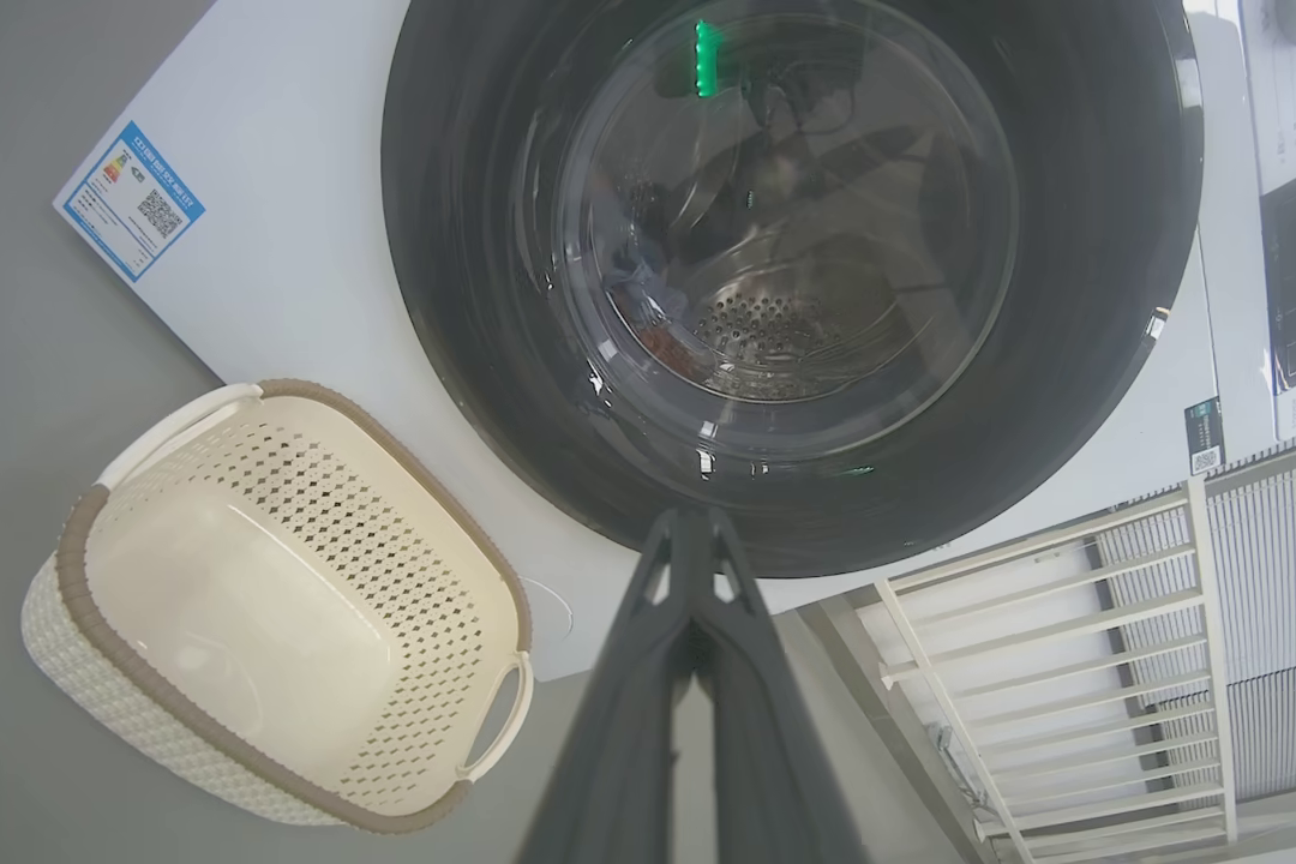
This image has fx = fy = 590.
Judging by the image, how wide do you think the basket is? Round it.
28 cm
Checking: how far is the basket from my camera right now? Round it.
44 cm
